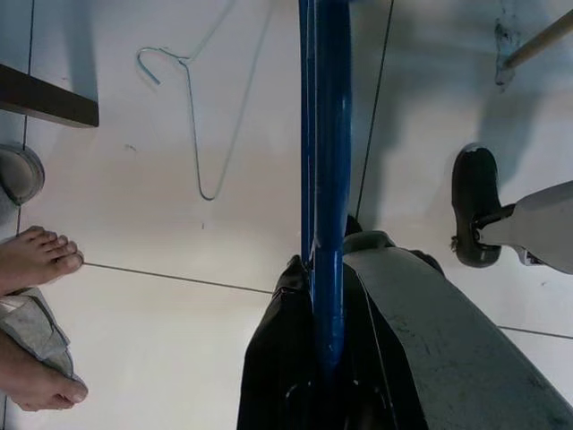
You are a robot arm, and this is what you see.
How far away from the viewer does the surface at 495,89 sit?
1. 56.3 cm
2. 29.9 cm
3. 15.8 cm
1.
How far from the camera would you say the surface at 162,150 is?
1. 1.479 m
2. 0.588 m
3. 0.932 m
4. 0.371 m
2.
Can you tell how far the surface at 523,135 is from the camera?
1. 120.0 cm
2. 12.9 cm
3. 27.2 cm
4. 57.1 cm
4.
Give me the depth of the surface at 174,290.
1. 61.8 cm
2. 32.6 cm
1.
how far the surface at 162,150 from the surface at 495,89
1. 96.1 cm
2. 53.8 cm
2.
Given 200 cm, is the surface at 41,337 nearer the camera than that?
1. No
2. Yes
2.
